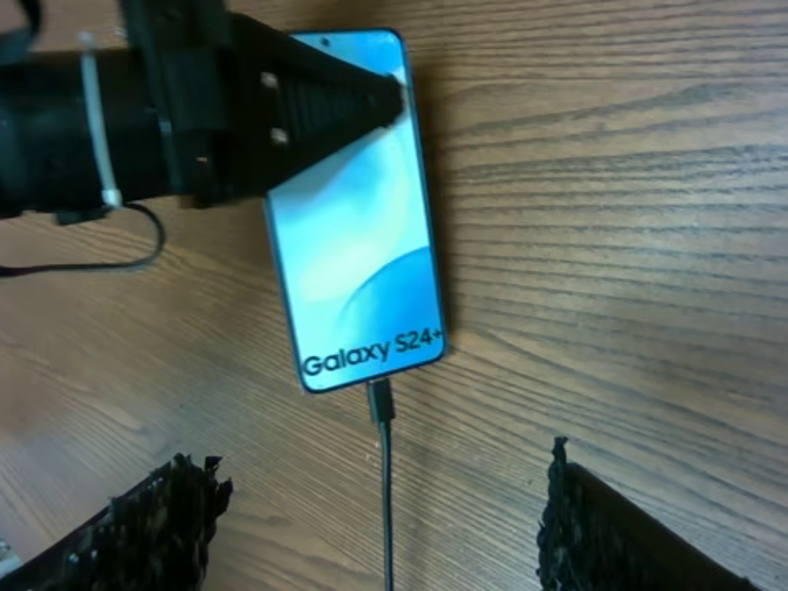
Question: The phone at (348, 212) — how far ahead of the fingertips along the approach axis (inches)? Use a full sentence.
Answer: Projected onto the approach axis, the distance from the fingertips to the phone at (348, 212) comes to 6.3 in.

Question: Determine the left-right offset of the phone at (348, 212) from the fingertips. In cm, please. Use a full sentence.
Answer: For the fingers to line up with the phone at (348, 212), the hand should shift 1.8 cm to the left.

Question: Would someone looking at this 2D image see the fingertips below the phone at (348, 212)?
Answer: Yes.

